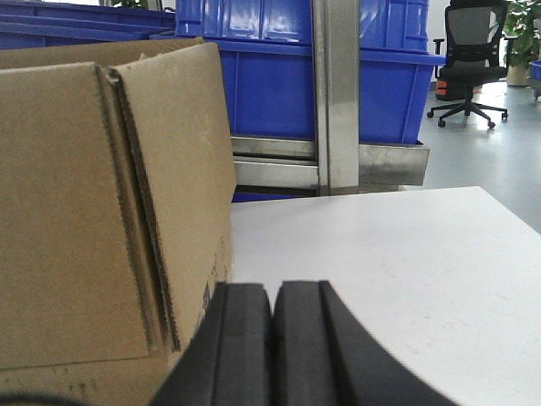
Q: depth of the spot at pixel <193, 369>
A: The spot at pixel <193, 369> appears at a camera distance of 7.9 centimeters.
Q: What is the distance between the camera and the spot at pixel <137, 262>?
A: Looking through the camera, the spot at pixel <137, 262> is about 22.8 centimeters away.
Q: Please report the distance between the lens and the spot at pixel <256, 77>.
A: In camera coordinates, the spot at pixel <256, 77> has a depth of 73.1 centimeters.
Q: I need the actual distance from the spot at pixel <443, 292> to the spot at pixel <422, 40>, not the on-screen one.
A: The Euclidean distance from the spot at pixel <443, 292> to the spot at pixel <422, 40> measures 44.2 centimeters.
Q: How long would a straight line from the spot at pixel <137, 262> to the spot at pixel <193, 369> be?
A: The actual distance between the spot at pixel <137, 262> and the spot at pixel <193, 369> is close to 15.8 centimeters.
